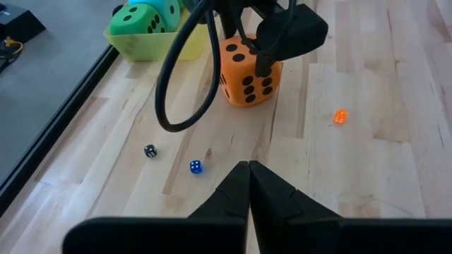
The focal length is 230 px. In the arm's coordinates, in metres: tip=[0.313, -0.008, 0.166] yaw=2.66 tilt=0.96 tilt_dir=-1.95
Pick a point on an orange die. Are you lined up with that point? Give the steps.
Orange die: at (340, 118)
Going straight down, the gripper lands at: (262, 236)
Error right in the picture: about 0.120 m
Error up in the picture: about 0.145 m
Picture right, in the arm's axes = (cos(yaw), sin(yaw)) = (cos(2.66), sin(2.66)) = (-0.886, 0.463)
Picture up, in the arm's axes = (-sin(yaw), cos(yaw)) = (-0.463, -0.886)
Move = error right * picture right + error up * picture up = 0.120 * (-0.886, 0.463) + 0.145 * (-0.463, -0.886) = (-0.173, -0.073) m
Target = tip + move = (0.313, -0.008) + (-0.173, -0.073) = (0.140, -0.081) m
Distance to move = sqrt((-0.173)^2 + (-0.073)^2) = 0.188 m
Lined up (within 0.02 m)? 0.188 >= 0.02, so no
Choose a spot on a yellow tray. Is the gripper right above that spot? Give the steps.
Yellow tray: at (145, 46)
Going straight down, the gripper lands at: (262, 236)
Error right in the picture: about -0.194 m
Error up in the picture: about 0.334 m
Picture right, in the arm's axes = (cos(yaw), sin(yaw)) = (cos(2.66), sin(2.66)) = (-0.886, 0.463)
Picture up, in the arm's axes = (-sin(yaw), cos(yaw)) = (-0.463, -0.886)
Move = error right * picture right + error up * picture up = -0.194 * (-0.886, 0.463) + 0.334 * (-0.463, -0.886) = (0.017, -0.386) m
Target = tip + move = (0.313, -0.008) + (0.017, -0.386) = (0.330, -0.394) m
Distance to move = sqrt(0.017^2 + (-0.386)^2) = 0.386 m
Lined up (within 0.02 m)? 0.386 >= 0.02, so no
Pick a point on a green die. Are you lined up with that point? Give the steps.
Green die: at (137, 20)
Going straight down, the gripper lands at: (262, 236)
Error right in the picture: about -0.192 m
Error up in the picture: about 0.352 m
Picture right, in the arm's axes = (cos(yaw), sin(yaw)) = (cos(2.66), sin(2.66)) = (-0.886, 0.463)
Picture up, in the arm's axes = (-sin(yaw), cos(yaw)) = (-0.463, -0.886)
Move = error right * picture right + error up * picture up = -0.192 * (-0.886, 0.463) + 0.352 * (-0.463, -0.886) = (0.007, -0.401) m
Target = tip + move = (0.313, -0.008) + (0.007, -0.401) = (0.320, -0.409) m
Distance to move = sqrt(0.007^2 + (-0.401)^2) = 0.401 m
Lined up (within 0.02 m)? 0.401 >= 0.02, so no
